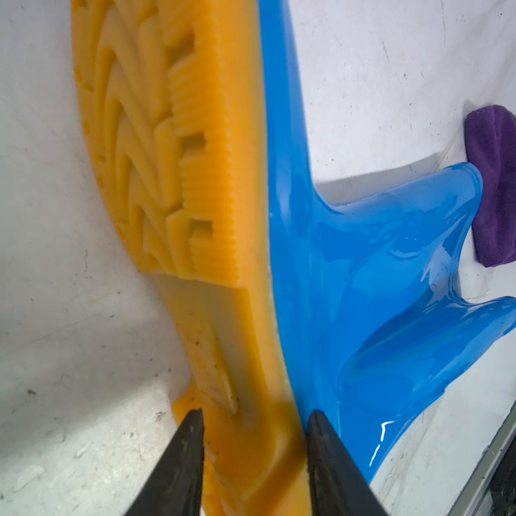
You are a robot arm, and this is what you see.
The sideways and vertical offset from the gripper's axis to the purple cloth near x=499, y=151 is 26.8cm to the right and 4.5cm up.
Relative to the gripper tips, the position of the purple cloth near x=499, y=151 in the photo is higher.
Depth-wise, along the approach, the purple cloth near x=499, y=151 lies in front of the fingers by 25.1cm.
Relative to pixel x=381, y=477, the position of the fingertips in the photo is higher.
